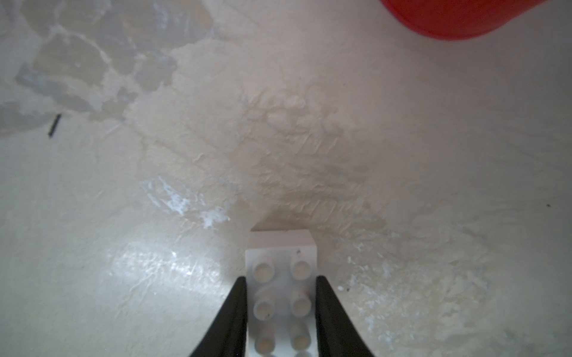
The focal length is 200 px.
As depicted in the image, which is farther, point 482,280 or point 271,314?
point 482,280

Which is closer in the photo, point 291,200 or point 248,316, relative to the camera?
point 248,316

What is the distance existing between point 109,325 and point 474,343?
0.22 metres

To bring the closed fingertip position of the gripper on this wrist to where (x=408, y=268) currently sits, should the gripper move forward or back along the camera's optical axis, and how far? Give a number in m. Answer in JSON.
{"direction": "forward", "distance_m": 0.022}

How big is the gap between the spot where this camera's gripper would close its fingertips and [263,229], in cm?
3.0

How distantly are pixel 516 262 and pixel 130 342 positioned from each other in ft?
0.75

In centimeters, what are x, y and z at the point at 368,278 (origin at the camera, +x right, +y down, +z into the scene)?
(4.9, 5.5, 11.6)

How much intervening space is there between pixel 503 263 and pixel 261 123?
0.16 metres

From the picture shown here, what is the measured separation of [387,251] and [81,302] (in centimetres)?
16.9

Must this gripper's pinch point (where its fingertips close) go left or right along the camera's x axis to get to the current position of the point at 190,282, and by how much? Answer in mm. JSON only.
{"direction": "left", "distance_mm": 51}

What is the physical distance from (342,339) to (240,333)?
0.04 meters

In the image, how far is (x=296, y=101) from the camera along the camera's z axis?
10.2 centimetres

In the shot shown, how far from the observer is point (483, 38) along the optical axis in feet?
0.34

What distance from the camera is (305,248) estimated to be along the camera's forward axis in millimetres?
88

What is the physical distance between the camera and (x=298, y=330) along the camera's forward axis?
86 mm

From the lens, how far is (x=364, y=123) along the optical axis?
106mm

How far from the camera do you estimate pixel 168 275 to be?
10.8 cm

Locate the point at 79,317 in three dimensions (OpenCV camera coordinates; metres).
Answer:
(-0.109, 0.071, 0.108)

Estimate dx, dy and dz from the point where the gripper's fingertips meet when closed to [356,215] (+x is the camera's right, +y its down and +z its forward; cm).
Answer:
(4.0, -3.1, 1.6)

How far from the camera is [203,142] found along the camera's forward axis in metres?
0.10

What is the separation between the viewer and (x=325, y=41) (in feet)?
0.33

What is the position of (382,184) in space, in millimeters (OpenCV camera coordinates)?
(54, 4, 110)

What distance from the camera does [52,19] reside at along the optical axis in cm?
9.1

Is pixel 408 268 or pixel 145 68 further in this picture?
pixel 408 268
